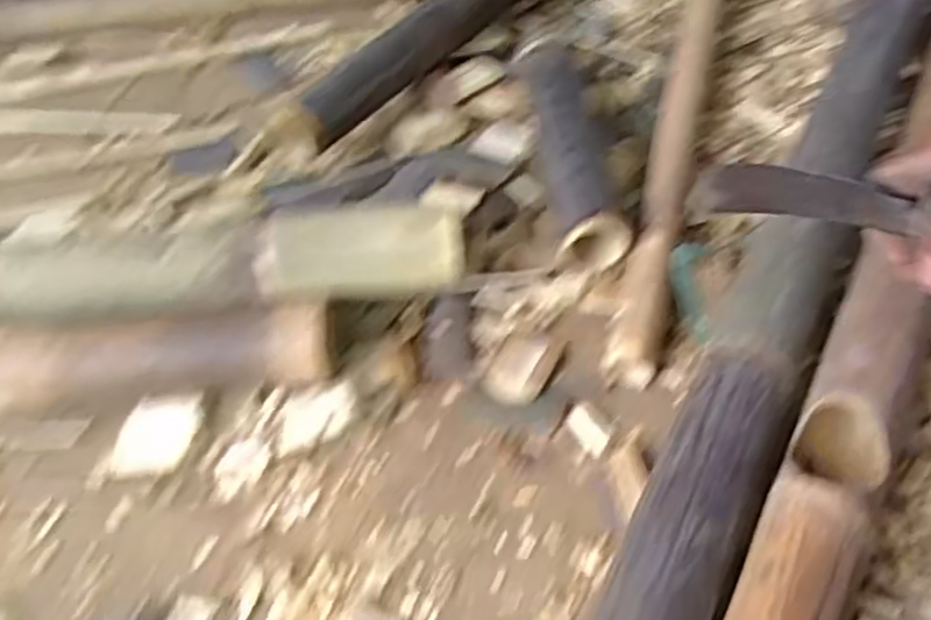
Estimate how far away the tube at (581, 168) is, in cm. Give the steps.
Edge pixels: (545, 40), (601, 269)
True size ≈ 21.3 cm
Size in pixels = √((601 − 545)² + (269 − 40)²) = 236 px
Focal length ≈ 810 px
Depth = focal length × true size ÷ size in pixels = 810 × 21.3 ÷ 236 = 73.1 cm
